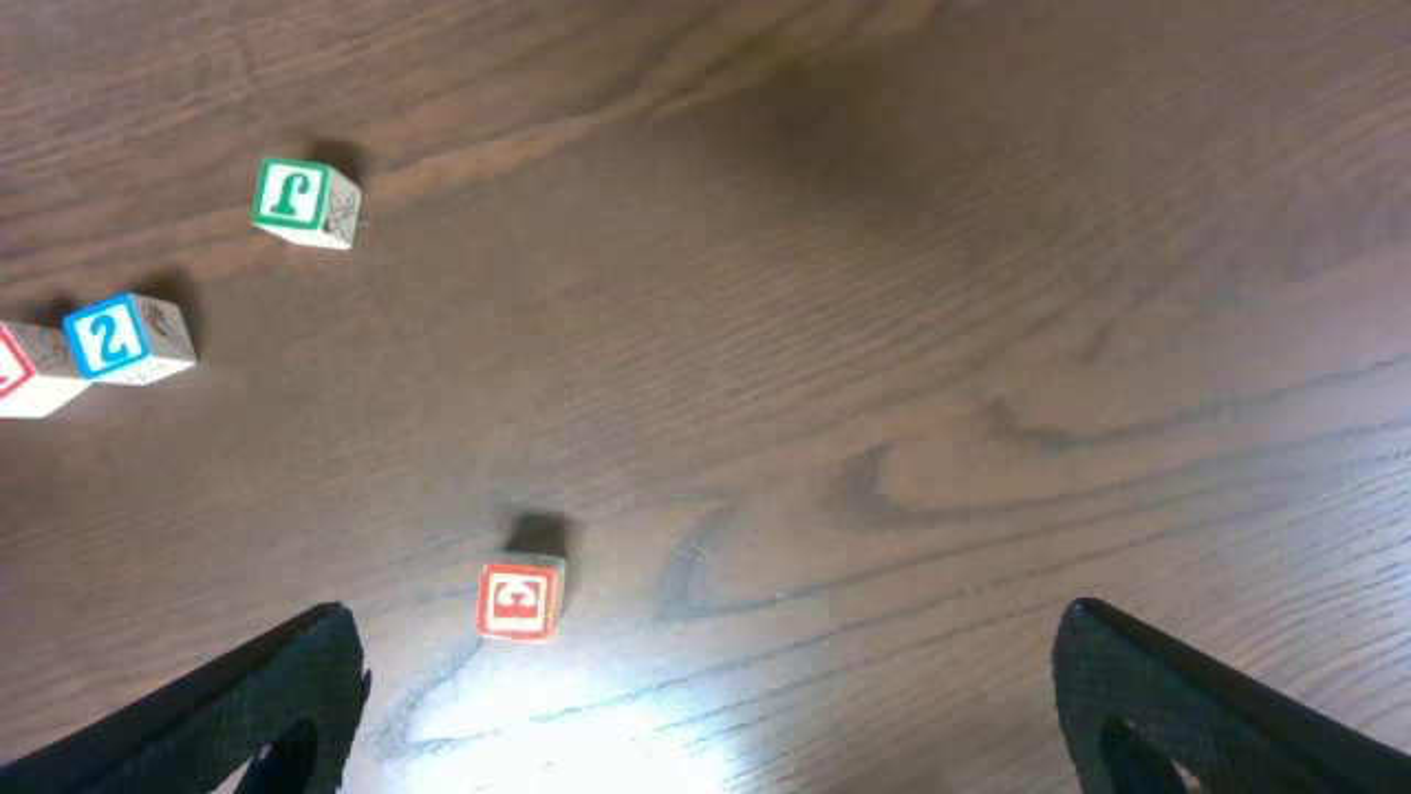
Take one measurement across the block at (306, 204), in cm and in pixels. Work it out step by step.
Actual size ≈ 3.5 cm
Edges: (299, 244), (314, 163)
Apparent size = √((314 - 299)² + (244 - 163)²) = 82 px
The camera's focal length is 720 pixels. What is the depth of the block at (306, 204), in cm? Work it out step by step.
Distance from the camera = focal length × actual size / apparent size = 720 × 3.5 / 82 = 30.7 cm
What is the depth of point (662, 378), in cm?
33.0
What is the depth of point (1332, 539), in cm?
33.0
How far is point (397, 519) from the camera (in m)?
0.33
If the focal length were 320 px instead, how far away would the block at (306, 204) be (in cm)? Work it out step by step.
Distance from the camera = focal length × actual size / apparent size = 320 × 3.5 / 82 = 13.7 cm
